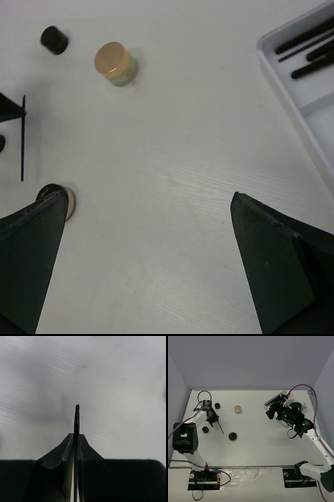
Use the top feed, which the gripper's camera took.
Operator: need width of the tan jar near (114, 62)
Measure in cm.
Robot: 7.0
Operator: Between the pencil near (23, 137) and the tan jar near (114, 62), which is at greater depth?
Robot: pencil
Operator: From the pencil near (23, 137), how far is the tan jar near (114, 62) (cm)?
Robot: 24.3
